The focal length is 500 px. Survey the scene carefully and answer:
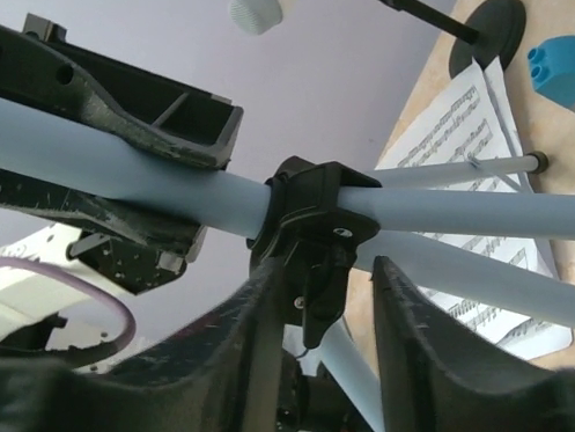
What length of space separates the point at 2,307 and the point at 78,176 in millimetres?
308

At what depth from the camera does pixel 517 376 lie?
0.211 feet

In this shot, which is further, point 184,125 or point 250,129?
point 250,129

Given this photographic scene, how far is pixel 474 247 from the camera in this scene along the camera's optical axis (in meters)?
0.464

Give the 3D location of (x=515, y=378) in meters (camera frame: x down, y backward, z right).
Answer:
(0.021, -0.064, 0.030)

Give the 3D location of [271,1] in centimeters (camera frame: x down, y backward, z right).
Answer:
(-18.9, -43.9, -1.4)

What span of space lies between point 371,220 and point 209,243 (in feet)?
2.301

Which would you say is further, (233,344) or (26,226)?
(26,226)

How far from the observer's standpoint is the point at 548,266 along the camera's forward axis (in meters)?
0.373

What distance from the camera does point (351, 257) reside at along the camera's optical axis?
0.157m

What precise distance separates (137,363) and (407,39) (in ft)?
2.392

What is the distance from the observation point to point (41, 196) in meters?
0.183

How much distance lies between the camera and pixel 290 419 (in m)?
0.556

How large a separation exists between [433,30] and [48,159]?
27.09 inches

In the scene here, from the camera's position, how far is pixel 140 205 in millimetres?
156

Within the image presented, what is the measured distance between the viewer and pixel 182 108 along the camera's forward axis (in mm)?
200

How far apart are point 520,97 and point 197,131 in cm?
38.5

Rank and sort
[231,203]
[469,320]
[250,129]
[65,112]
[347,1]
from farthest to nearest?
[250,129], [347,1], [469,320], [65,112], [231,203]

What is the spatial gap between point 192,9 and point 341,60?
0.216 metres

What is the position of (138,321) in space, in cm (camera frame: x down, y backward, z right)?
(17.6, -87.6, -24.7)

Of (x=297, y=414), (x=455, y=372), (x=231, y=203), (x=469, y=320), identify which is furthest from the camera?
(x=297, y=414)

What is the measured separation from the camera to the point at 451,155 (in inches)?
20.74

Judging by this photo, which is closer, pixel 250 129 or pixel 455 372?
pixel 455 372
